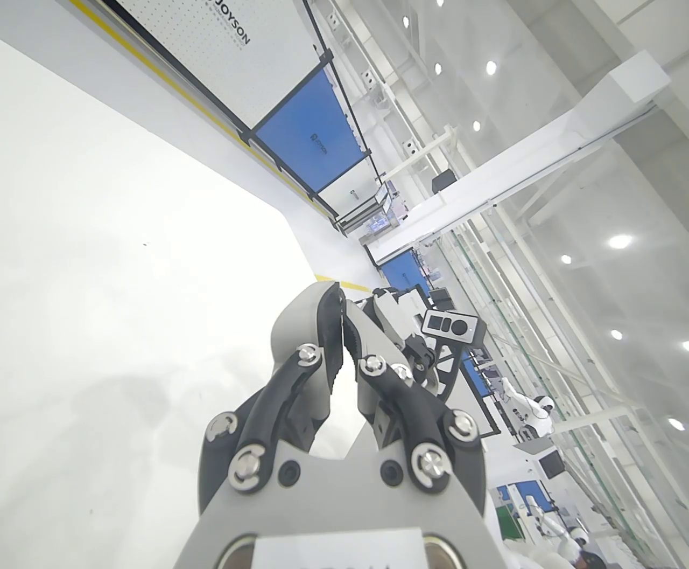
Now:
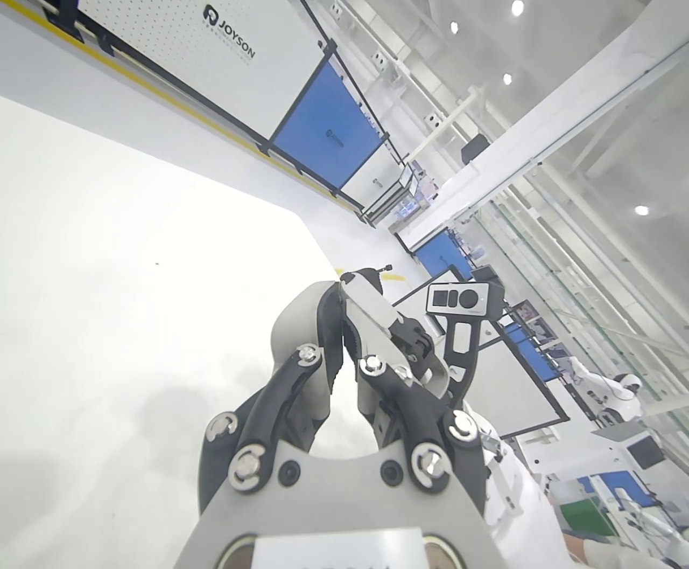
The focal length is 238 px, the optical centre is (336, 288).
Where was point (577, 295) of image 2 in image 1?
[512, 324]
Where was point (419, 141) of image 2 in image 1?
[396, 163]
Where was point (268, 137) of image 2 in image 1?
[251, 126]
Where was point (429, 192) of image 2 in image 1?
[400, 212]
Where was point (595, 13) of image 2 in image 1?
[549, 89]
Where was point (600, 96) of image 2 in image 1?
[546, 158]
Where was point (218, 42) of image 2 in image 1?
[212, 19]
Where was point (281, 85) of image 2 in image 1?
[273, 79]
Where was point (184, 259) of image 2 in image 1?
[170, 244]
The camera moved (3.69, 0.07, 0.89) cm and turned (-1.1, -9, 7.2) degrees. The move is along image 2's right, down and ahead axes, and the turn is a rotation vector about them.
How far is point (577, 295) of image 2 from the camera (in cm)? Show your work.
In image 1: (512, 324)
Lens distortion: small
Corrected for the turn = (512, 324) rotated by (1.1, 9, -7.2) degrees = (581, 296)
Parallax in x = 581 - 577 = 4 px, too small to triangulate
Depth ≈ 392.9 cm
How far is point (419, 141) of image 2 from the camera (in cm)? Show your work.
In image 1: (396, 163)
Lens distortion: small
Corrected for the turn = (396, 163) rotated by (1.1, 9, -7.2) degrees = (421, 141)
Parallax in x = 421 - 419 = 2 px, too small to triangulate
Depth ≈ 394.7 cm
